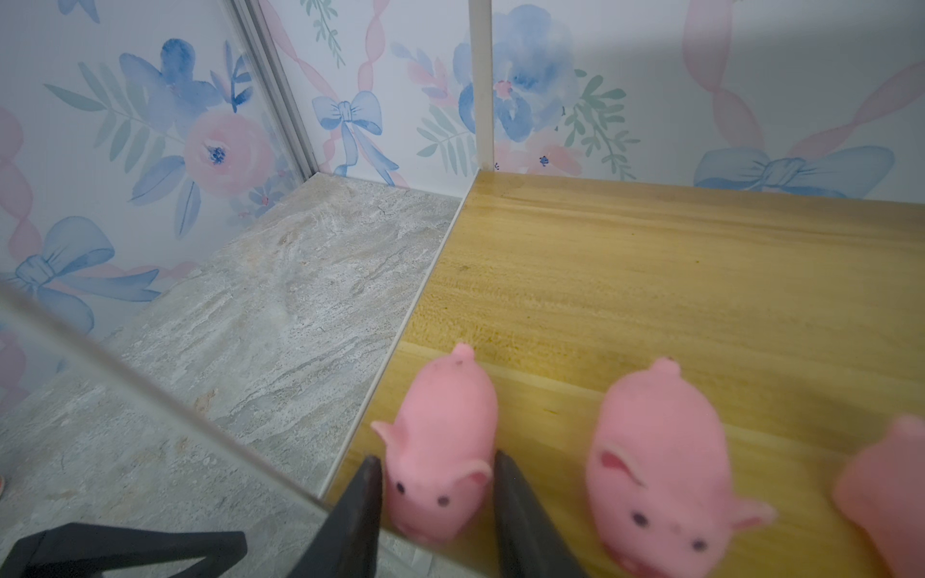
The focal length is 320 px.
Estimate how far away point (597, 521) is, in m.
0.084
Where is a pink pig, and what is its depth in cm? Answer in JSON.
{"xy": [669, 512], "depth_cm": 7.0}
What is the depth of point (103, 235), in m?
0.413
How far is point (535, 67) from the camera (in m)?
0.377
